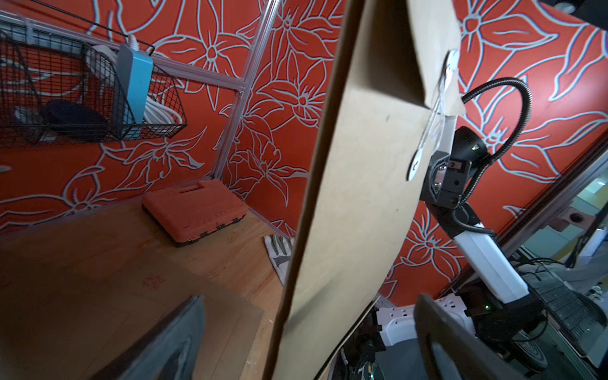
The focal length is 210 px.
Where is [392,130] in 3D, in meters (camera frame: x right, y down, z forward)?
(0.035, -0.021, 0.087)

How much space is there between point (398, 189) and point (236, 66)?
79.7cm

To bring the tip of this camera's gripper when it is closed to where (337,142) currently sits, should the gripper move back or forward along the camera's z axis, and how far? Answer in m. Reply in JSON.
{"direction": "back", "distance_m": 0.037}

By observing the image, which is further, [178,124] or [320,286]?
[178,124]

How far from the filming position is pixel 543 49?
1.763ft

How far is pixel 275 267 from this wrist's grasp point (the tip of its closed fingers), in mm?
638

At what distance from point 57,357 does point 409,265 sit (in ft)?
2.93

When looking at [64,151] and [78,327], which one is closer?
[78,327]

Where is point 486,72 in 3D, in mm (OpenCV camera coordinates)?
(492, -286, 585)

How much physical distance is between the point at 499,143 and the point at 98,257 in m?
1.06

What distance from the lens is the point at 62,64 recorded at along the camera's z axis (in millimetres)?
390

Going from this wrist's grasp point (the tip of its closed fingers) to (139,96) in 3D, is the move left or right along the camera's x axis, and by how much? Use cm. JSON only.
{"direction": "left", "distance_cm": 30.9}

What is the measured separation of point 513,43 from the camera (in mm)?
553

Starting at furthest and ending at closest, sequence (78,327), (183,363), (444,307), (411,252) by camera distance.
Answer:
1. (411,252)
2. (444,307)
3. (78,327)
4. (183,363)

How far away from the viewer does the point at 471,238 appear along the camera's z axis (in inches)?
14.67

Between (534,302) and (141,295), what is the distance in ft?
2.49

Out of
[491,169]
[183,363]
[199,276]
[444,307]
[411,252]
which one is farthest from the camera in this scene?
[411,252]

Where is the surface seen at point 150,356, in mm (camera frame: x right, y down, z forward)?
(-49, 50, 66)

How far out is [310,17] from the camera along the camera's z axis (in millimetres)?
711

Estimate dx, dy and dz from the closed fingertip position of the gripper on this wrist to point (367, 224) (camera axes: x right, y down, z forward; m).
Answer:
(0.032, -0.030, 0.019)

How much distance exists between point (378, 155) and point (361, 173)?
1.3 cm

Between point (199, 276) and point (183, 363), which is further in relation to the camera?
point (199, 276)

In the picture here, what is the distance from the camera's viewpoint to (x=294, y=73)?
771 millimetres

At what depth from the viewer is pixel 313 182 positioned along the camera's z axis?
62 mm

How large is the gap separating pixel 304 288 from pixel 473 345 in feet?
0.18

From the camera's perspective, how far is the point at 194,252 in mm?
603

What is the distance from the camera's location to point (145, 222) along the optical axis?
23.71 inches
